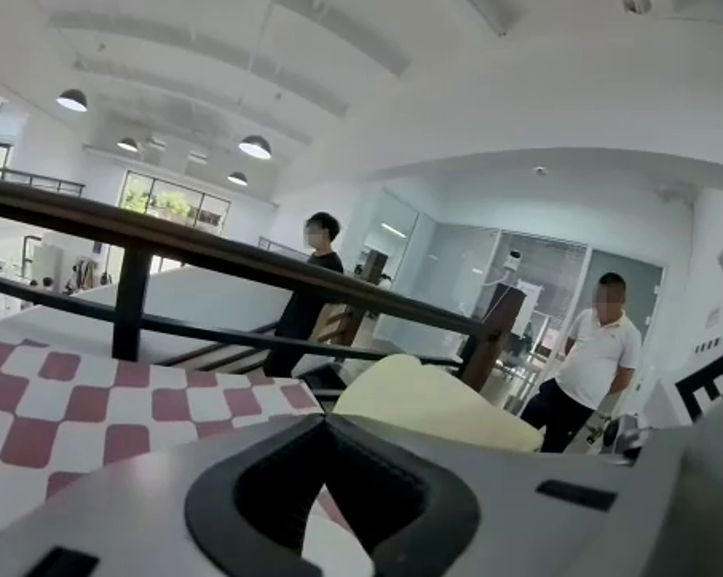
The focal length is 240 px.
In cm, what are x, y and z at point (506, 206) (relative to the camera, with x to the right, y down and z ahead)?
(209.8, -117.7, 320.9)

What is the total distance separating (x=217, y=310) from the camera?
173.0 centimetres

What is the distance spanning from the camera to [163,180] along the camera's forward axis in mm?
4722

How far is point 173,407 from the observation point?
0.298 m

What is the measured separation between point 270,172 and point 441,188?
447.8cm

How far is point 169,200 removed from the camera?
4.953 m

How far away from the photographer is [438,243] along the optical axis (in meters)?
4.162

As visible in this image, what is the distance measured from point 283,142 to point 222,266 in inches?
211.12

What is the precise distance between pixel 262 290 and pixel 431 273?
3032 mm

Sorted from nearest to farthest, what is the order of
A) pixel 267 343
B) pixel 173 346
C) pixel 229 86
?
pixel 267 343 < pixel 173 346 < pixel 229 86

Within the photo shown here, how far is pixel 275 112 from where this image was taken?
3.762 meters

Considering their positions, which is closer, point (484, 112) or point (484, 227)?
point (484, 112)

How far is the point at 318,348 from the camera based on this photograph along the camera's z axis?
0.694 metres

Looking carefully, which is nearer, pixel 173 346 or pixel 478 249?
pixel 173 346

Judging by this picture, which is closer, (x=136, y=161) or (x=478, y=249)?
(x=478, y=249)

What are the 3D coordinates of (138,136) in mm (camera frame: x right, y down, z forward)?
(-5201, -3865, 3789)

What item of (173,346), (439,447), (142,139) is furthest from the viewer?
(142,139)

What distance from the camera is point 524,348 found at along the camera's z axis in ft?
10.627

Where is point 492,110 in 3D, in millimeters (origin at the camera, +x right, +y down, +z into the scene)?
(1055, -1375, 1576)

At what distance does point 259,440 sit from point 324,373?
2.421 metres

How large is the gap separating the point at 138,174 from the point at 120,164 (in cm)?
61.8

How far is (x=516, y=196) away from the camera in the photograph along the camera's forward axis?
3.137 m

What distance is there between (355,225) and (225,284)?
6.885 feet
